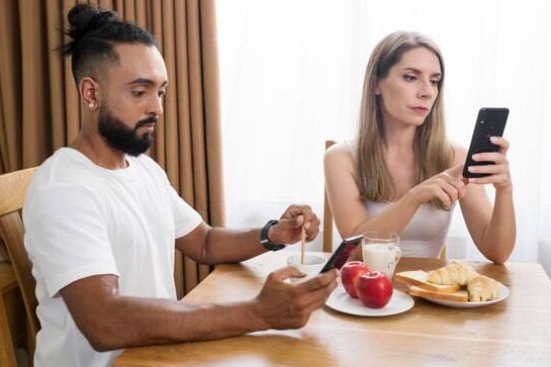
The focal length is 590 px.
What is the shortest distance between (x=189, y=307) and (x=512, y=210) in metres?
0.99

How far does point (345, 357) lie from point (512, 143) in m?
1.53

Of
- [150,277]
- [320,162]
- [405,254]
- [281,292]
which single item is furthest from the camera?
[320,162]

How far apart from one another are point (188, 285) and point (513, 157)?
4.66 ft

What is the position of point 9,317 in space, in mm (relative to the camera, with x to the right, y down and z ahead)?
(-1002, 507, 2234)

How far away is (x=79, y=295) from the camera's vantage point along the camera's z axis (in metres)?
1.10

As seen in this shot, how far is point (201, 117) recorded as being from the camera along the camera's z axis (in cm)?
241

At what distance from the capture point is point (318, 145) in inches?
94.7

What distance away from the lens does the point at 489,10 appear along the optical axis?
7.14ft

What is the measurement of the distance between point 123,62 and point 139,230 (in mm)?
389

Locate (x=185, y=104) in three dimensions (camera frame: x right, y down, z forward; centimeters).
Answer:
(-37, -32, 240)

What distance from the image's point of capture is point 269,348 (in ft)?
3.39

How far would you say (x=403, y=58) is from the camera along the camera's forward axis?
1.85 meters

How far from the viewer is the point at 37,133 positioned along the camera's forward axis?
2.47 meters

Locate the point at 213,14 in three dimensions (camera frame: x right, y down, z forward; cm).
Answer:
(-25, -68, 234)

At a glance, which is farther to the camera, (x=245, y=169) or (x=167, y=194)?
(x=245, y=169)

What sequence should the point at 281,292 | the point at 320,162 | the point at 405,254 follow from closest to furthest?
the point at 281,292
the point at 405,254
the point at 320,162

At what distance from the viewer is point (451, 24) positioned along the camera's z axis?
7.29 feet

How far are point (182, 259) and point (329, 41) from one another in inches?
43.2

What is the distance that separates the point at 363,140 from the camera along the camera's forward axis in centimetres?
195

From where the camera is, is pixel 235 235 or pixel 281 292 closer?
pixel 281 292

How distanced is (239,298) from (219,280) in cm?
14

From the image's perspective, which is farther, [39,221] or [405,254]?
[405,254]
